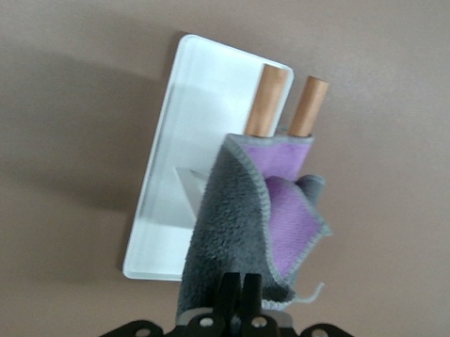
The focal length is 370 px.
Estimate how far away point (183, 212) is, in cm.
36.0
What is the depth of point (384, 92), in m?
0.390
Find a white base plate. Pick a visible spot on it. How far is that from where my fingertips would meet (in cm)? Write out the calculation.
Where the fingertips would meet: pixel (241, 308), depth ≈ 16.4 cm
White base plate: pixel (215, 77), depth ≈ 31.7 cm
Forward = object depth - fingertip depth = 31.7 - 16.4 = 15.3 cm
Right of the fingertips ≈ -3.3 cm
Down from the fingertips ≈ -14.3 cm
Distance = √(forward² + right² + down²) = √(15.3² + (-3.3)² + (-14.3)²) = 21.2 cm
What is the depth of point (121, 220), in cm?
34.3
